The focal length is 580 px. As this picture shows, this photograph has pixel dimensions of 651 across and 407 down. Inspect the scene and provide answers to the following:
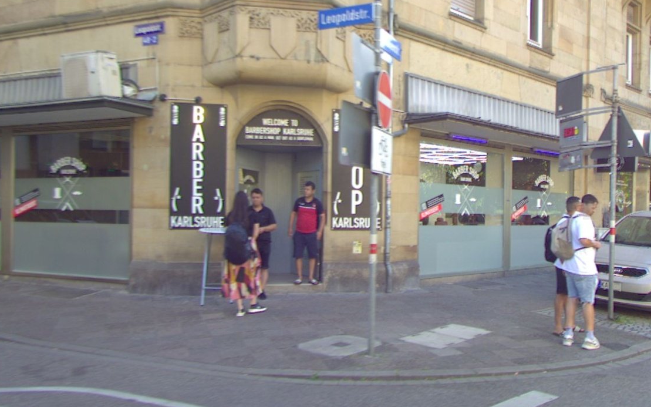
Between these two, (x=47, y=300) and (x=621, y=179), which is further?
(x=621, y=179)

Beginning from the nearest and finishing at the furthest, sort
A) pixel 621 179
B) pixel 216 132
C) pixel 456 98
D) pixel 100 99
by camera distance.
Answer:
pixel 100 99
pixel 216 132
pixel 456 98
pixel 621 179

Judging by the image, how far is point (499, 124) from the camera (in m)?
10.5

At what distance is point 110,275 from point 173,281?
4.58 ft

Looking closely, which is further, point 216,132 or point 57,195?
point 57,195

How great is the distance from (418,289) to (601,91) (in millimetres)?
8648

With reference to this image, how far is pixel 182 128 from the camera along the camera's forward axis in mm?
9675

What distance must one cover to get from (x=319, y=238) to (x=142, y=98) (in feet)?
11.7

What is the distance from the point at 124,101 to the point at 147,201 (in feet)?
5.24

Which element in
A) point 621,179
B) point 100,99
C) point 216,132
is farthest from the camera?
point 621,179

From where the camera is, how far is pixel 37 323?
7945mm

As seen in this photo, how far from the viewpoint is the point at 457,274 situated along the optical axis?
11.4m

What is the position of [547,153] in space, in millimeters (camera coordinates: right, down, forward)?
(5283, -1148, 13527)

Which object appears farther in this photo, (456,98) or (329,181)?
(456,98)

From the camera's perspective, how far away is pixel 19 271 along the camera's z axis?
11.3 meters

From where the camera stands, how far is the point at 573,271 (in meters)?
6.59

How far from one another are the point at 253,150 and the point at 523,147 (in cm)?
611

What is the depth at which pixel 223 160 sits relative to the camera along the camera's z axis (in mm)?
9757

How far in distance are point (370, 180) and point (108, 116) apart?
4572 millimetres

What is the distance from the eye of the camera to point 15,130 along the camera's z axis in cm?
1140

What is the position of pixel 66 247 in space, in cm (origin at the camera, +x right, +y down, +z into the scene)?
(-463, 77, 1084)

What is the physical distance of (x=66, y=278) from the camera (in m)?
10.8

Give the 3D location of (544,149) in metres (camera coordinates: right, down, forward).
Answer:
(5.21, -1.23, 13.54)
